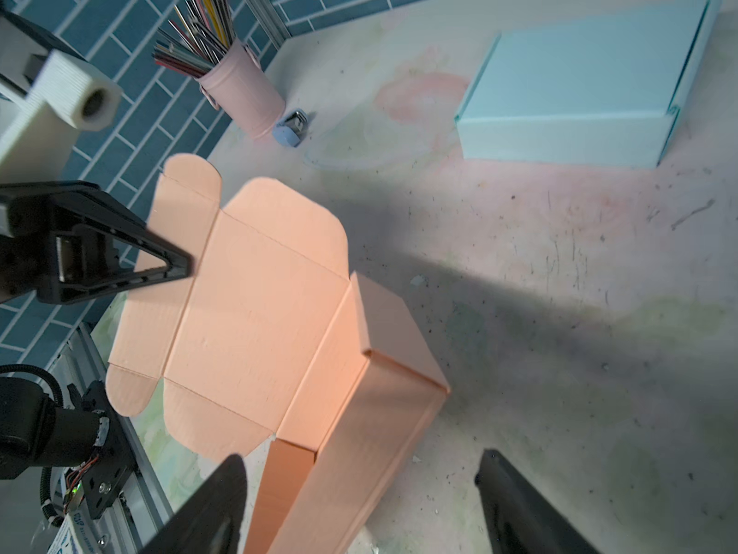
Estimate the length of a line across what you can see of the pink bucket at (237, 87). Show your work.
Actual span ≈ 8.6 cm
Edges: (226, 112), (264, 74)
Span in pixels = √((264 − 226)² + (112 − 74)²) = 54 px
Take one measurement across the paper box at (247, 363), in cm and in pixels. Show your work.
Actual span ≈ 19.1 cm
Edges: (171, 433), (347, 272)
Span in pixels = √((347 − 171)² + (433 − 272)²) = 239 px
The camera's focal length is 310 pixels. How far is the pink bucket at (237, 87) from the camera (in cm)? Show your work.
Depth = focal length × actual span ÷ span in pixels = 310 × 8.6 ÷ 54 = 49.4 cm
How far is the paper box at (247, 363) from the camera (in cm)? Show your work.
Depth = focal length × actual span ÷ span in pixels = 310 × 19.1 ÷ 239 = 24.8 cm
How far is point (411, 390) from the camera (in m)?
0.122
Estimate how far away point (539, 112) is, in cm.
24.6
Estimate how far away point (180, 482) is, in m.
0.332
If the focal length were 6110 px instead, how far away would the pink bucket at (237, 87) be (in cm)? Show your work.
Depth = focal length × actual span ÷ span in pixels = 6110 × 8.6 ÷ 54 = 973.1 cm
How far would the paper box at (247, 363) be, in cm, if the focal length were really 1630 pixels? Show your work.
Depth = focal length × actual span ÷ span in pixels = 1630 × 19.1 ÷ 239 = 130.3 cm
